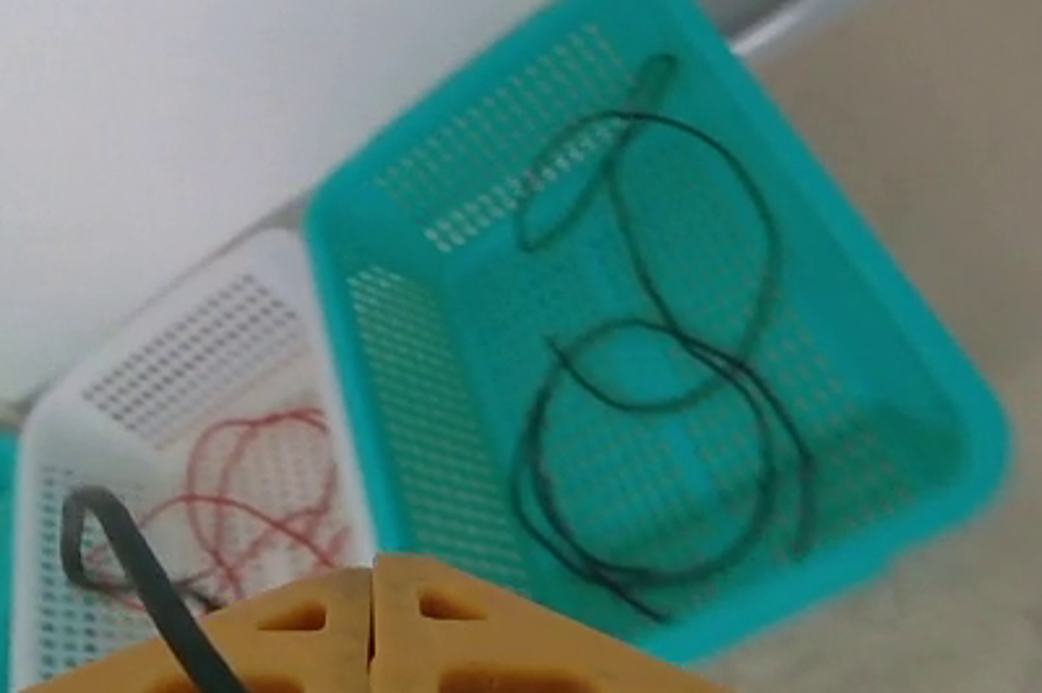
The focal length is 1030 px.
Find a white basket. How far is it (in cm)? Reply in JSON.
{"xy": [233, 347], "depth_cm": 71.9}
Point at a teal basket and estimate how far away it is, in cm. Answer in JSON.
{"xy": [446, 316], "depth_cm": 66.1}
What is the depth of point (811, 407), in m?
0.498
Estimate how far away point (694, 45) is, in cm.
52.3
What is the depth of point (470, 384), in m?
0.627
